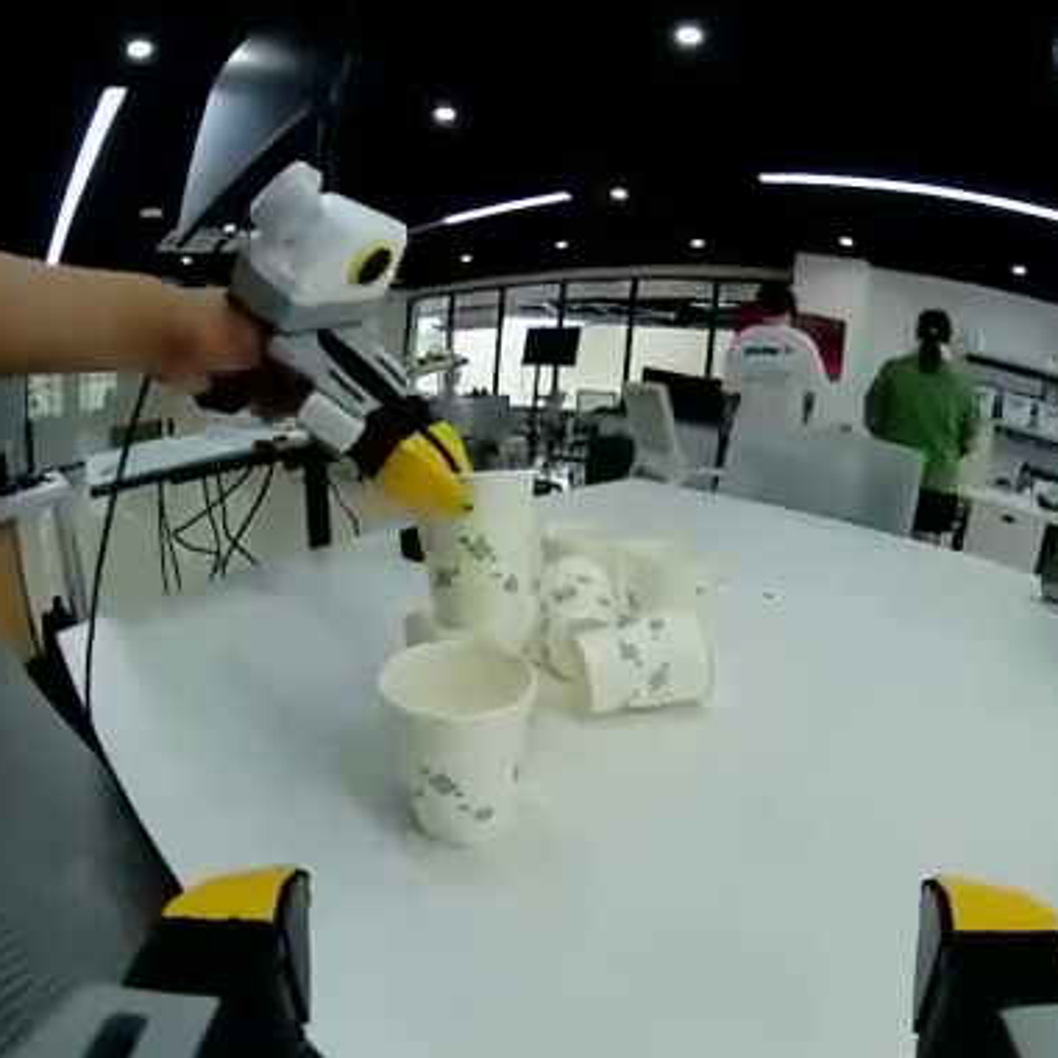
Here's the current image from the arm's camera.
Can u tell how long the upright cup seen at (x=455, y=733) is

9.7cm.

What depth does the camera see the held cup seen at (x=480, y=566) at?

30.4cm.

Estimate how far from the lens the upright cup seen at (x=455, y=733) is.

23.2cm.

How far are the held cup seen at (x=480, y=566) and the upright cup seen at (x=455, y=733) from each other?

10.3cm.

